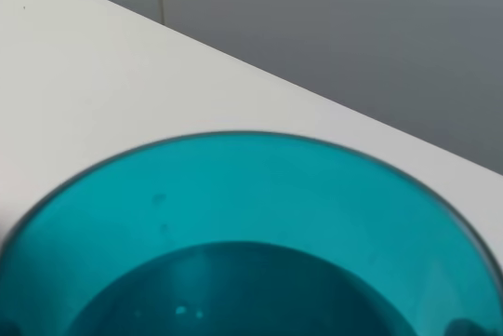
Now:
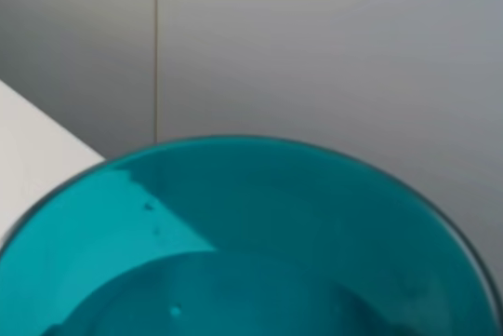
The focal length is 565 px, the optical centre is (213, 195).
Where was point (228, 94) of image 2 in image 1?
out of view
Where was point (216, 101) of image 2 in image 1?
out of view
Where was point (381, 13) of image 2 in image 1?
out of view
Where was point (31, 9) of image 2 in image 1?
out of view
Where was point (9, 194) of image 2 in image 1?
[6, 13]
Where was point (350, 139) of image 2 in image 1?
out of view
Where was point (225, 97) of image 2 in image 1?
out of view
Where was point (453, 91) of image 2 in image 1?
out of view
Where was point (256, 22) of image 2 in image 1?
out of view
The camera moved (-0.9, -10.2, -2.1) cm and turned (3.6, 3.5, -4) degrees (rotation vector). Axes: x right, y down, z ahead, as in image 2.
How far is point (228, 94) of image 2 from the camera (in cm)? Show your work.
Same point in image 1: out of view, so can't triangulate
Depth ≈ 45.5 cm
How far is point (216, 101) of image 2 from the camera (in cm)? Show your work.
Same point in image 1: out of view, so can't triangulate
Depth ≈ 46.7 cm
